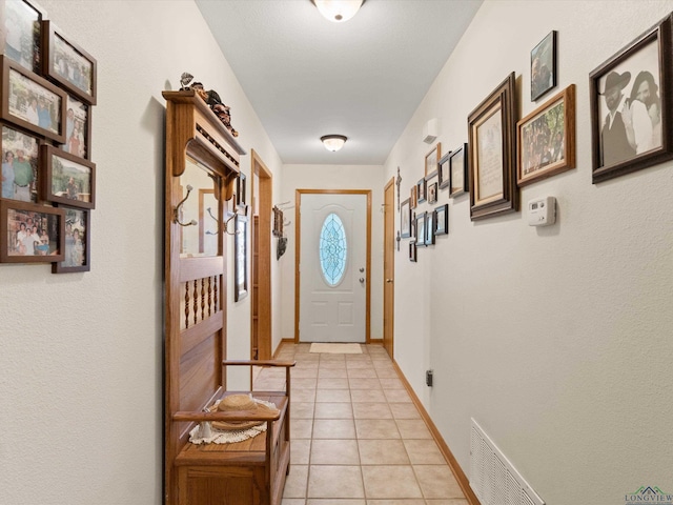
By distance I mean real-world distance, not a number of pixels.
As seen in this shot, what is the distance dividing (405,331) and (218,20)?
9.63 feet

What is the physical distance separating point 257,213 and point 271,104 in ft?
5.11

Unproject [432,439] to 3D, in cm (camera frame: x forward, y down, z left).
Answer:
(278, 127, -65)

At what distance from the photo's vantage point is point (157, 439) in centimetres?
153

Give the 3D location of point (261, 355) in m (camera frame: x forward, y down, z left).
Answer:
(4.61, 1.16, 0.85)

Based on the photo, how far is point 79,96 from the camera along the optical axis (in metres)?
1.03

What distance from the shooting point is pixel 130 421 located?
1.33 m

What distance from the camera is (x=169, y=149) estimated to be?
5.07 ft

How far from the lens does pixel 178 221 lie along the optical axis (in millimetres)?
1582

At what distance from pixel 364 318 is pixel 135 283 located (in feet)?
15.0

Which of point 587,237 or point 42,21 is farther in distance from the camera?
point 587,237

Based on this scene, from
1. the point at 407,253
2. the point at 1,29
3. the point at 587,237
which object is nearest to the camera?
the point at 1,29

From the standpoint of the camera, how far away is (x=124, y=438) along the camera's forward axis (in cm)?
129

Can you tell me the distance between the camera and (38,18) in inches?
35.2

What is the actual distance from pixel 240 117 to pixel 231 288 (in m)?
1.25

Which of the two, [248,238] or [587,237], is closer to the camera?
[587,237]

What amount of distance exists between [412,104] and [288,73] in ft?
3.71

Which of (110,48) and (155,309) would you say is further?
(155,309)

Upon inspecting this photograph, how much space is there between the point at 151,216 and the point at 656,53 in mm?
1536

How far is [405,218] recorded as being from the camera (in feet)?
13.0

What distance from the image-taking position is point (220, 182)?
2.21 m

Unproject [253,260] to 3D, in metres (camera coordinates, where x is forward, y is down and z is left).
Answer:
(4.65, 0.09, 0.94)

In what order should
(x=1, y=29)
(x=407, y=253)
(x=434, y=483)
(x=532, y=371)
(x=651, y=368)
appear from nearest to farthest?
(x=1, y=29) < (x=651, y=368) < (x=532, y=371) < (x=434, y=483) < (x=407, y=253)
